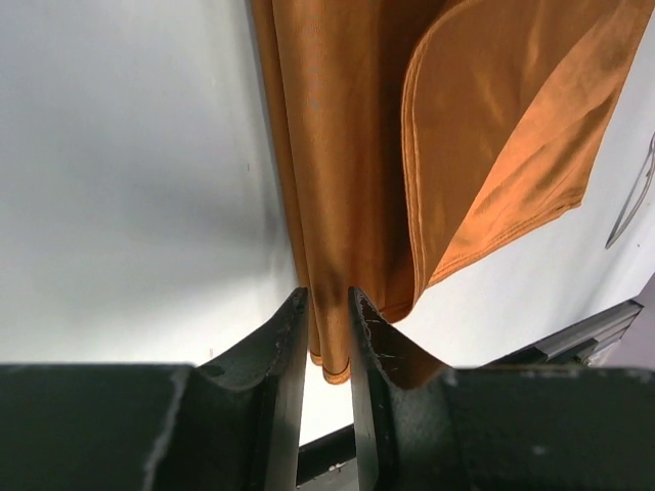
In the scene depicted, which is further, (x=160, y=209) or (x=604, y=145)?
(x=604, y=145)

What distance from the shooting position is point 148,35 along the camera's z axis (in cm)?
9.5

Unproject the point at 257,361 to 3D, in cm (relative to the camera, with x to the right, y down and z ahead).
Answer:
(-1.5, 2.3, 8.2)

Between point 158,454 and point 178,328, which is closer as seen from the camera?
point 158,454

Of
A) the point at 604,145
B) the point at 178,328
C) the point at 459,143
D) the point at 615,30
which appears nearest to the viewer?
the point at 178,328

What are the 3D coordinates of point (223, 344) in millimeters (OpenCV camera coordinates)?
(-43, 38, 160)

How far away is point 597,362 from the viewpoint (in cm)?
68.5

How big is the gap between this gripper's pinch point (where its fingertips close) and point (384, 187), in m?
0.05

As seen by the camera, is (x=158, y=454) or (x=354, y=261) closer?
(x=158, y=454)

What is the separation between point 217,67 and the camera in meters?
0.11

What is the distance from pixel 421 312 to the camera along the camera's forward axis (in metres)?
0.24

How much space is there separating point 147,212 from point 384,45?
3.57 inches

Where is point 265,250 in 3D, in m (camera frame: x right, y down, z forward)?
(-0.024, 0.000, 0.149)

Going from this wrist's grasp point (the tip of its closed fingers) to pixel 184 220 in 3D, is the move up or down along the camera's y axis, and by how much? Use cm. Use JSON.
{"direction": "up", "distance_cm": 2.7}

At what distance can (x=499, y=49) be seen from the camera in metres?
0.17

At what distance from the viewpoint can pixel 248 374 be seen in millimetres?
73

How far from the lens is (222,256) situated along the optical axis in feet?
0.46

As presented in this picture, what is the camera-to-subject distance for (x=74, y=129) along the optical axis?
0.10 metres

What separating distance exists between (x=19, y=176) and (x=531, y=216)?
0.868 feet

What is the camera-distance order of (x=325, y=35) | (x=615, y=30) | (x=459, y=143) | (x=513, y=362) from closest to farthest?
(x=325, y=35)
(x=459, y=143)
(x=615, y=30)
(x=513, y=362)

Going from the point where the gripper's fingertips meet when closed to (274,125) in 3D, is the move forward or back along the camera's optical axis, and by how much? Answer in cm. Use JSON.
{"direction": "back", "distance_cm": 2.6}

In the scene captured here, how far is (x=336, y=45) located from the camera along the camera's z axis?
0.371 feet

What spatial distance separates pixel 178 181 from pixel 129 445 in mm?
97

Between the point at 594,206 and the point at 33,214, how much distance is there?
37.7 centimetres

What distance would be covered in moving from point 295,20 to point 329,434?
244 millimetres

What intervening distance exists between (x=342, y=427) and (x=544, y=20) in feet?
0.82

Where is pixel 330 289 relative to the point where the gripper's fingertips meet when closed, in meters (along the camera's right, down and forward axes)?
(0.001, -0.002, 0.006)
